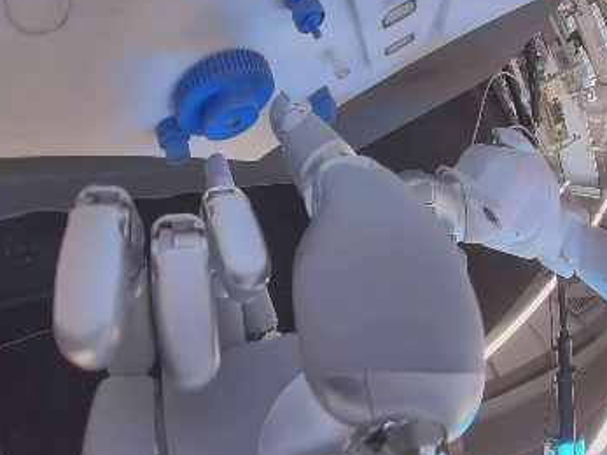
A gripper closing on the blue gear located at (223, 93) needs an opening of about 5.7 centimetres.
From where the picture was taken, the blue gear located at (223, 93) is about 11.5 centimetres away.
